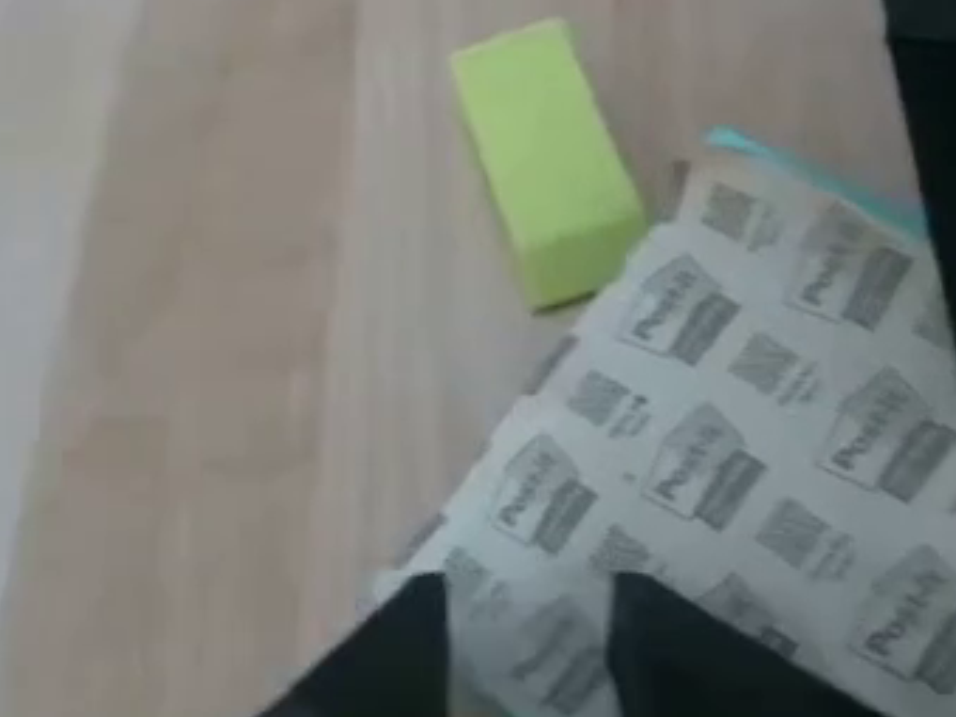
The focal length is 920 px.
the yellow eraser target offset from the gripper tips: 1 centimetre to the right, 5 centimetres up and 4 centimetres forward
